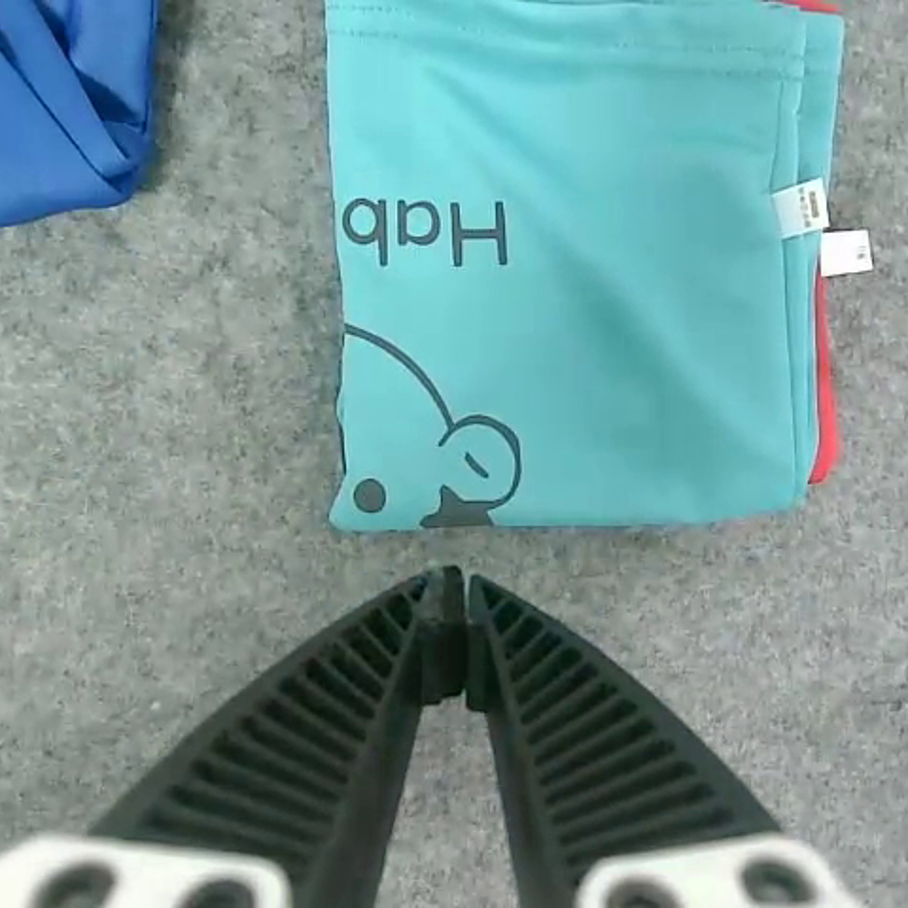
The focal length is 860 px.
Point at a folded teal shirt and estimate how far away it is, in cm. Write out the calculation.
Position in the image: (560, 284)
Edges: (339, 265), (818, 265)
Size in the image = 818 - 339 = 479 px
Actual size ≈ 14.0 cm
Depth = focal length · actual size / size in the image = 860 · 14.0 / 479 = 25.1 cm
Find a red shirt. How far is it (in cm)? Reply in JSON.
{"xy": [821, 379], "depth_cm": 27.5}
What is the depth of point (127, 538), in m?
0.27
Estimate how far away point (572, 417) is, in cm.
25.6
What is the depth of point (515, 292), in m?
0.25
